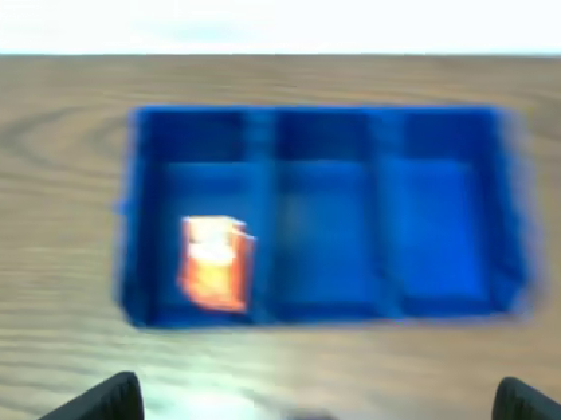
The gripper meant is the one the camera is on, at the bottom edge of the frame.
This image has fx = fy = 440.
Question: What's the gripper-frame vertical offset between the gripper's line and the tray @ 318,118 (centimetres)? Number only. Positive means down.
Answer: -0.5

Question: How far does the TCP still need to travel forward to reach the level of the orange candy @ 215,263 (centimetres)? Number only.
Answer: 22.2

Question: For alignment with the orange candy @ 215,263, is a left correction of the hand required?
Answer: Yep.

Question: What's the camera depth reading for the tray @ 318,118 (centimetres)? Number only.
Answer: 36.2

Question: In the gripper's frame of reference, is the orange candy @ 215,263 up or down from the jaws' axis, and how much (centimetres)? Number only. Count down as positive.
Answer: 9.3

